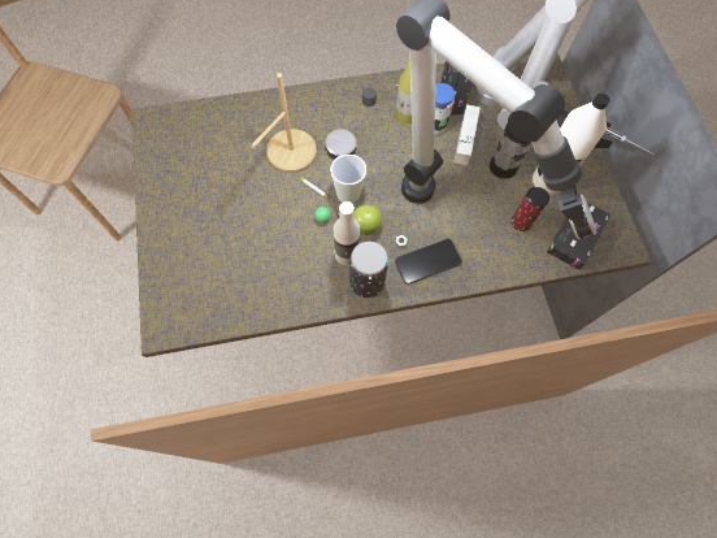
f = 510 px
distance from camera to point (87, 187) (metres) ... 2.2
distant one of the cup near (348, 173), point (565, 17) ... cup near (348, 173)
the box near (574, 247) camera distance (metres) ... 1.3
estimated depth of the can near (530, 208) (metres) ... 1.2
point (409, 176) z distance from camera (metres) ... 1.3
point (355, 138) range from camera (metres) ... 1.4
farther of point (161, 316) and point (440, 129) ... point (440, 129)
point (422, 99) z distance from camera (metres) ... 1.0
